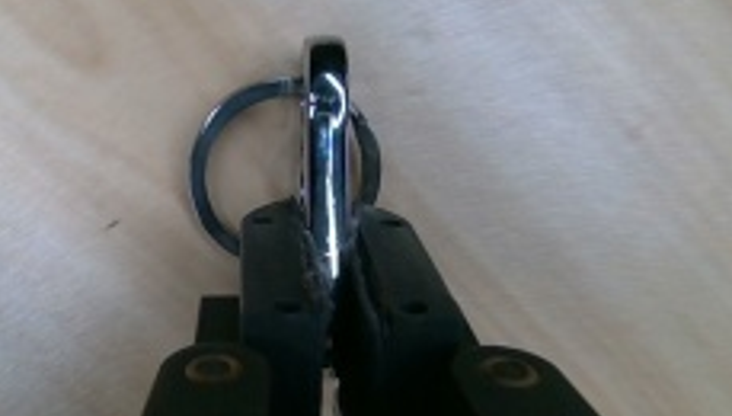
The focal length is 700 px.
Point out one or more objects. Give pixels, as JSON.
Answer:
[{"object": "key ring", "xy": [324, 126]}]

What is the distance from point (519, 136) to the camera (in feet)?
0.399

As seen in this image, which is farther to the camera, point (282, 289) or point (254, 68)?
point (254, 68)

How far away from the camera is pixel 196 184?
4.20 inches

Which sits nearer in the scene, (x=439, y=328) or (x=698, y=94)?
(x=439, y=328)

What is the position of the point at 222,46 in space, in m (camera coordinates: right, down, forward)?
(-0.022, -0.025, 0.106)

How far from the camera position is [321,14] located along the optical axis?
110 millimetres

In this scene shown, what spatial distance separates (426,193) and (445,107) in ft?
0.047

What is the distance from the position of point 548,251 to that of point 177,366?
0.076 metres

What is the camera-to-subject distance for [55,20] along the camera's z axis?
99 mm

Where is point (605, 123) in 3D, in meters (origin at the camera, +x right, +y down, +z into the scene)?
(0.040, -0.014, 0.125)

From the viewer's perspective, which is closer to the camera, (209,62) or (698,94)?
(209,62)

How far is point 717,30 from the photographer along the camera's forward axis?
0.128m

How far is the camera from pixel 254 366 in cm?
7.2

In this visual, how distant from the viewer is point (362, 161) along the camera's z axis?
113 mm

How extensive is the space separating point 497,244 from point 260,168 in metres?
0.043

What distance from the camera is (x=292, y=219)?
9.1 cm
